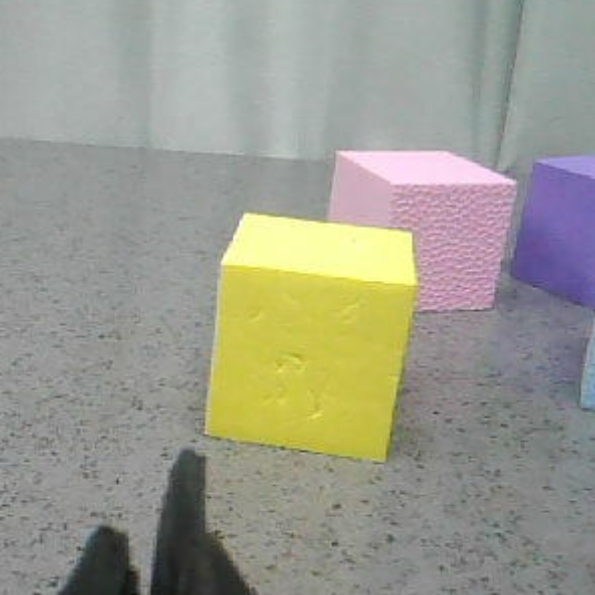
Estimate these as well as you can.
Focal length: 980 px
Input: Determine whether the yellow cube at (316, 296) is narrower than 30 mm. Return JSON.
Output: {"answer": false}
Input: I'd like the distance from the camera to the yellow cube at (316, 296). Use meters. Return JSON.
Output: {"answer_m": 0.306}
